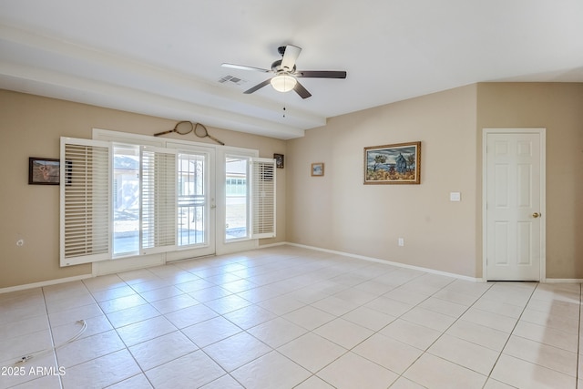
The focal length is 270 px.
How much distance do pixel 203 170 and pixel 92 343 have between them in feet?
11.1

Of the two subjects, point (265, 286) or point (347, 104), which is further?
point (347, 104)

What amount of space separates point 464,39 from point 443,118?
5.01ft

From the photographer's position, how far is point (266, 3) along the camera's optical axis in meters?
2.23

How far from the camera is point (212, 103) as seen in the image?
4316mm

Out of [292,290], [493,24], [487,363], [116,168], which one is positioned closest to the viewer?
[487,363]

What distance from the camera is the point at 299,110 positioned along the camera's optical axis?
509 cm

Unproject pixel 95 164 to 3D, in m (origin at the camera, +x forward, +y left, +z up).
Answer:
(3.94, 2.82, 0.43)

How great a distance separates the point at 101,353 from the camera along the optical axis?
214 centimetres

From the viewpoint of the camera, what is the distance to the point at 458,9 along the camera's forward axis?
230 cm

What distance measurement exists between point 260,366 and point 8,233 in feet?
12.0

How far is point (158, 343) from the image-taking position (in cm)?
227

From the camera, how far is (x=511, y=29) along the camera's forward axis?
2.56 m

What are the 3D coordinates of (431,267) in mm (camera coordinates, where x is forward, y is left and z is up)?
(4238, -2164, -1128)

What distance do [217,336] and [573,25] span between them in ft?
13.9

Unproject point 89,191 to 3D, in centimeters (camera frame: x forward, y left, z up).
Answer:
(390, 287, 4)

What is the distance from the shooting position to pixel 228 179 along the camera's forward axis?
558 centimetres

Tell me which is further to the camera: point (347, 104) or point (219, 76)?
point (347, 104)

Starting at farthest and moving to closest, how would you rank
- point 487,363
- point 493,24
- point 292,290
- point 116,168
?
point 116,168 > point 292,290 > point 493,24 > point 487,363

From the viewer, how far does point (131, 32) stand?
8.63 ft

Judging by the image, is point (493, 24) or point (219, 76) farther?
point (219, 76)

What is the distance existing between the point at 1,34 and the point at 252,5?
7.56 ft

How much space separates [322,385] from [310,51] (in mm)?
3046
